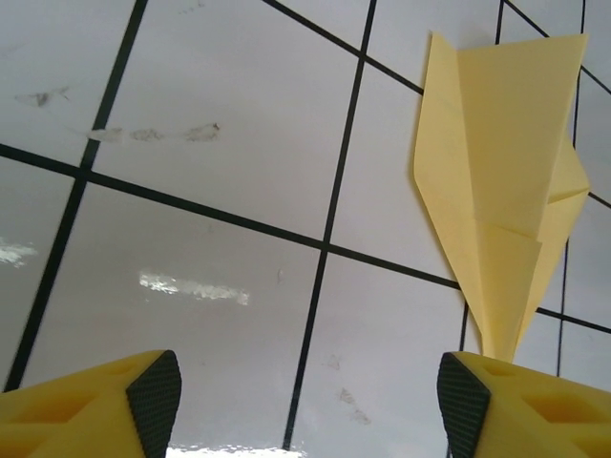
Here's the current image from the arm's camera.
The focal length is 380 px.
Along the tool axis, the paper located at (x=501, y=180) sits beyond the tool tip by 137 mm.
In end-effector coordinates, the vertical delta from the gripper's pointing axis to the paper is 3 mm up.
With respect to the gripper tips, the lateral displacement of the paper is 111 mm right.
